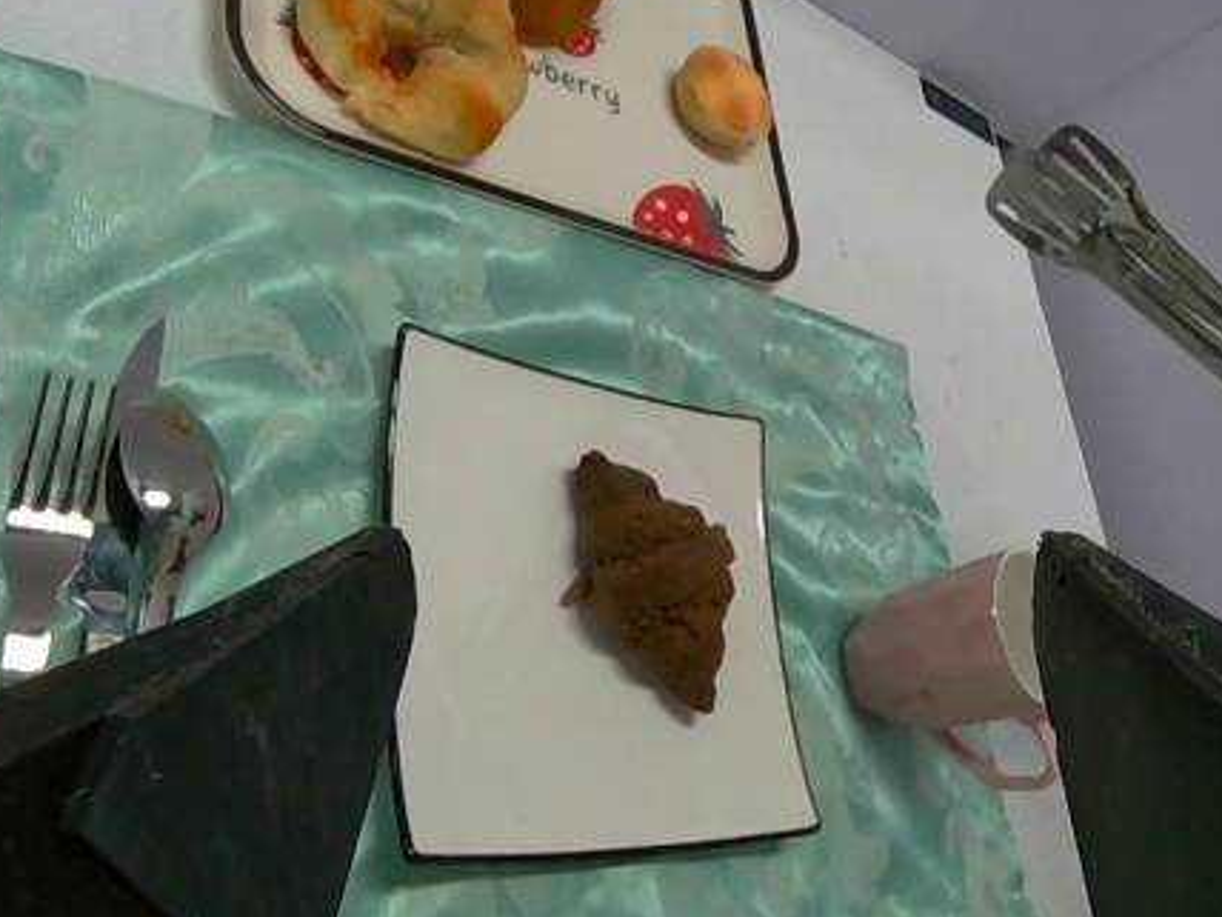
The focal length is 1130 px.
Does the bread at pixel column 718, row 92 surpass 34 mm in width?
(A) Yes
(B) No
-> A
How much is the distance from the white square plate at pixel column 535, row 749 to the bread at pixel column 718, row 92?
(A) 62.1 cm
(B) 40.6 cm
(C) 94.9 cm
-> B
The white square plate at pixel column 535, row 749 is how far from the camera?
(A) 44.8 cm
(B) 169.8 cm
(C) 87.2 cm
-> A
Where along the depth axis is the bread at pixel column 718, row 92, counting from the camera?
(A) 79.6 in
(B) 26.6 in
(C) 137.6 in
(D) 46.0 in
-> B
